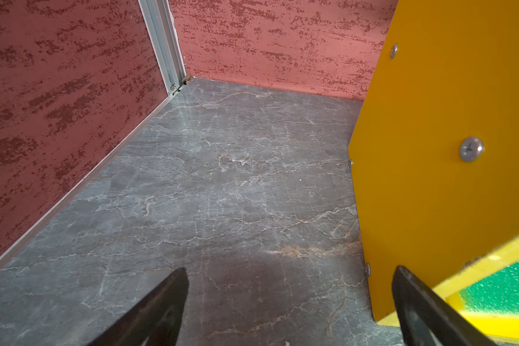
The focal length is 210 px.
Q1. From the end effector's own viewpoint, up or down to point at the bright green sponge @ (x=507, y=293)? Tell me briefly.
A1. Looks like down.

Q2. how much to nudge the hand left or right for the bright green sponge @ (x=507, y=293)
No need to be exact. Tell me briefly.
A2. Approximately 17 cm to the right.

